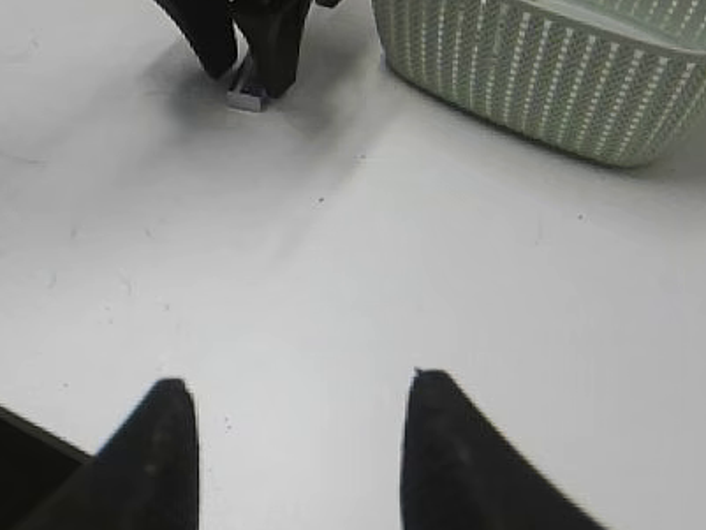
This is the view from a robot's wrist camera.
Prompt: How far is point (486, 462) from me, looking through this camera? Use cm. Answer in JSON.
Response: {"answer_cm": 9.4}

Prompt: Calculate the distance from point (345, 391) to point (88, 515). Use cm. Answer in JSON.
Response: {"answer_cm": 29.7}

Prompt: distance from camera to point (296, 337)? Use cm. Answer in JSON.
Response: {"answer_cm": 39.3}

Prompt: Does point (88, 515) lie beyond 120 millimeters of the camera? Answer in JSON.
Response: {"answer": false}

